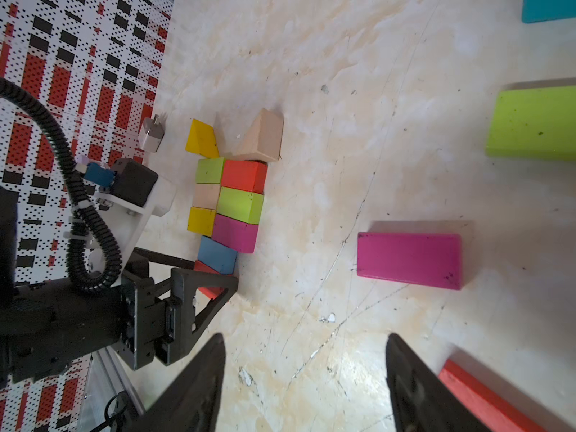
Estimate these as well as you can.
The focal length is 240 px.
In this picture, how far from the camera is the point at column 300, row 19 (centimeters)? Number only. 25.2
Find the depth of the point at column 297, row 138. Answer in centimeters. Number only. 23.5
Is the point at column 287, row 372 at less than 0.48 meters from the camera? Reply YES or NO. YES
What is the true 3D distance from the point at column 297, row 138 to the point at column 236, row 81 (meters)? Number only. 0.147
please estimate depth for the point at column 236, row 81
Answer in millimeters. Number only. 319
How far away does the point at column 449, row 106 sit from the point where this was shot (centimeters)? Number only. 15.0
